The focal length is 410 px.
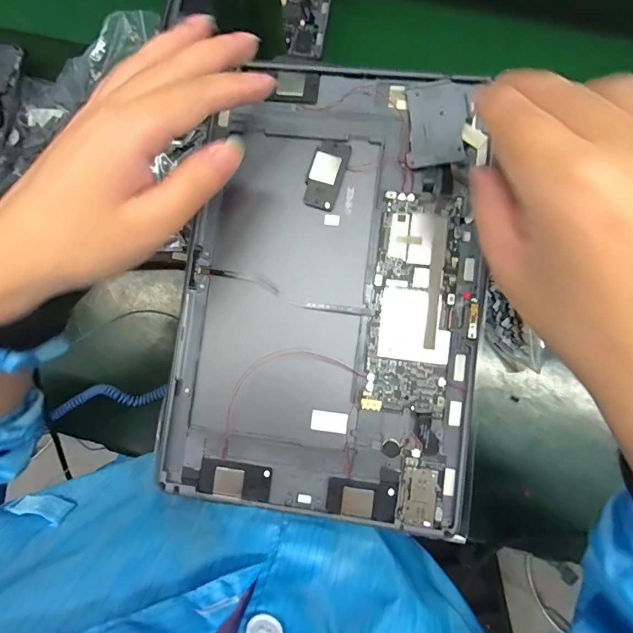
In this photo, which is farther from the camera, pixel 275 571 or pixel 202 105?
pixel 275 571

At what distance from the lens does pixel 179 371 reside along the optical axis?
23.4cm

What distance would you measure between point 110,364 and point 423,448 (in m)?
0.361

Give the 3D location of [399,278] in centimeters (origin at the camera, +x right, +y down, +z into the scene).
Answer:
(4.7, -2.1, 23.1)

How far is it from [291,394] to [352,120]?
6.49 inches

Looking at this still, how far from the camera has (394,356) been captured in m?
0.227

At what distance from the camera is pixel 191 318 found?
0.774ft

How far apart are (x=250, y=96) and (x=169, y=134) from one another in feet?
0.145

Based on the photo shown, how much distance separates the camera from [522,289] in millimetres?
150

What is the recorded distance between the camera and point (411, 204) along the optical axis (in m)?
0.233

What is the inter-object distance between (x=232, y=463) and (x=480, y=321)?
160 mm

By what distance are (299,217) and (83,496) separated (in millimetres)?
236

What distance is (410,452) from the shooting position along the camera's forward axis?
0.222 m

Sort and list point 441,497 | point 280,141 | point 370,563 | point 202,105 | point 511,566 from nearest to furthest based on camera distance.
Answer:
point 202,105
point 441,497
point 280,141
point 370,563
point 511,566

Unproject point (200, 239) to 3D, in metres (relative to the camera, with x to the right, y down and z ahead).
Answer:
(-0.068, -0.045, 0.239)

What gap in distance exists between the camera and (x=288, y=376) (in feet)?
0.764

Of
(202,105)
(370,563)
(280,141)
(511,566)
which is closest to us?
(202,105)

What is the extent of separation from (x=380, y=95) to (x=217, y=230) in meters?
0.125

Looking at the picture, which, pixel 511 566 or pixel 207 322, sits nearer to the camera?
pixel 207 322

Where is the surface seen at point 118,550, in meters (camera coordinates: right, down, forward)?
(-0.115, 0.135, 0.236)

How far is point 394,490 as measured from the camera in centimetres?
22.0

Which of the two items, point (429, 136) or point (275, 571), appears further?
point (275, 571)

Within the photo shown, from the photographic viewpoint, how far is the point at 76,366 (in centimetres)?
42.3
